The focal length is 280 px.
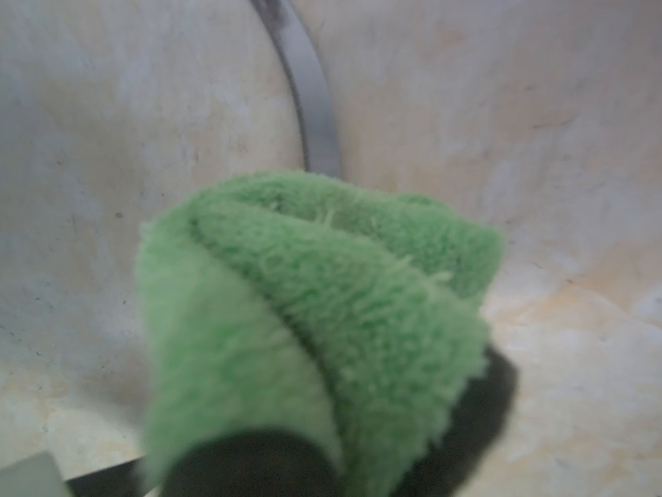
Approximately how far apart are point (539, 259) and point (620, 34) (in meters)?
0.075

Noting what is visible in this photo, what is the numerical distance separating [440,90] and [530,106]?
33 millimetres

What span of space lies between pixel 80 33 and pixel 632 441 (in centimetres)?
30.9

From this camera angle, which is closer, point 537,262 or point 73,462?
point 537,262

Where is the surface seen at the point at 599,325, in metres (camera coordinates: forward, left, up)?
(0.117, -0.120, -0.032)

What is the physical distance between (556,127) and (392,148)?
6.1cm

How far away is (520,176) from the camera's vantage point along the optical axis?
0.359 feet

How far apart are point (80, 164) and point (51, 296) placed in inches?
3.10

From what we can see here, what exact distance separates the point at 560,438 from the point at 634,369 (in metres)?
0.048

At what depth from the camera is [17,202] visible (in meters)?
0.153

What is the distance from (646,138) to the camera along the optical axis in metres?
0.099

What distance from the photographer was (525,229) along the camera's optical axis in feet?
0.372

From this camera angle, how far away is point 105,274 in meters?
0.157

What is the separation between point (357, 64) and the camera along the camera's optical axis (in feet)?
0.362

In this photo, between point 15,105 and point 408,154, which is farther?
point 15,105

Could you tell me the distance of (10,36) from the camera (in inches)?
5.19

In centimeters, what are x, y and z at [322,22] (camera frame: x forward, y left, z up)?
(10.9, 0.3, 7.8)

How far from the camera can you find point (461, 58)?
0.341 ft

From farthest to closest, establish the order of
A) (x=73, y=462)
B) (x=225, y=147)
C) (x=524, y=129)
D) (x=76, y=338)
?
(x=73, y=462)
(x=76, y=338)
(x=225, y=147)
(x=524, y=129)

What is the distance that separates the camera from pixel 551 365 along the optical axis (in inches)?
4.95

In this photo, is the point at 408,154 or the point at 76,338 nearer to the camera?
the point at 408,154

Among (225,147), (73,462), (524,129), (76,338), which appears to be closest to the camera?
(524,129)

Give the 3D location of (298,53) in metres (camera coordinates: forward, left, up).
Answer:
(0.113, 0.012, 0.070)
